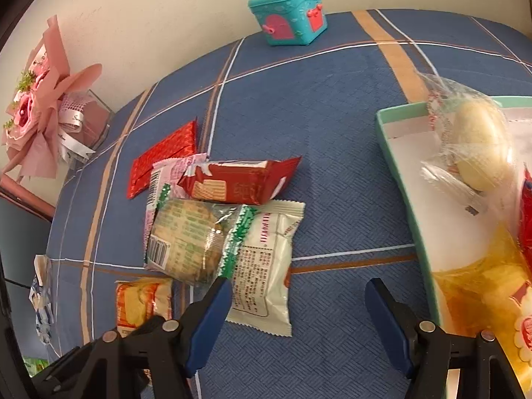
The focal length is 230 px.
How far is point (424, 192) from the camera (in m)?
0.13
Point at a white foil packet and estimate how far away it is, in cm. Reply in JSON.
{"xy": [264, 273], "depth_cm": 13.0}
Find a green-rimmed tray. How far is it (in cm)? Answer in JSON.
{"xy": [407, 195], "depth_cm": 10.9}
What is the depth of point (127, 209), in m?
0.22
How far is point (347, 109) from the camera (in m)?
0.17
